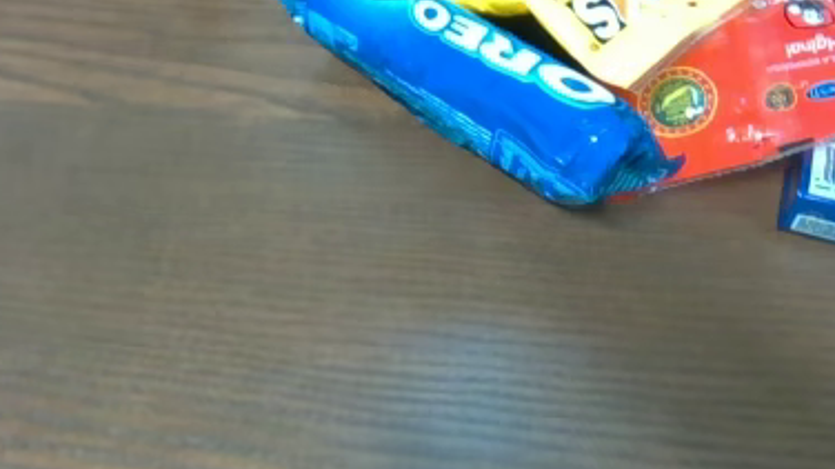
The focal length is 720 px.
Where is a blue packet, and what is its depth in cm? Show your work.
Pixel: (514, 107)
Edges: (437, 129), (498, 28)
Size in the image = sqrt((498 - 437)**2 + (129 - 28)**2) = 118 px
Actual size ~ 4.3 cm
Distance = focal length * actual size / size in the image = 720 * 4.3 / 118 = 26.2 cm
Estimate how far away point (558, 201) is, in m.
0.256
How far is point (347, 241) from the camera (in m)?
0.265
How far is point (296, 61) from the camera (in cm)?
32.6
